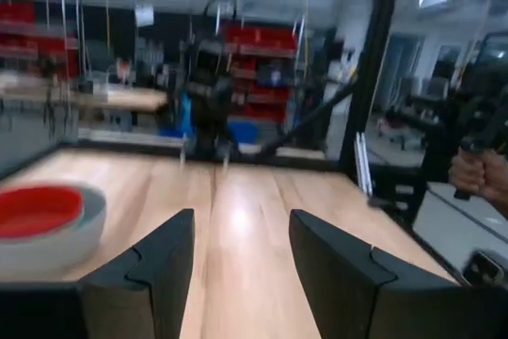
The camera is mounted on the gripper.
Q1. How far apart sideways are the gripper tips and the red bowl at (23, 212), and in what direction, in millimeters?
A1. left by 262

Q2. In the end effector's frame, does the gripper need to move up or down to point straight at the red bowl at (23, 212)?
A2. down

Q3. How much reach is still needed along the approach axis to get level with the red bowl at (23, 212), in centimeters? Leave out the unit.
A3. 25.6

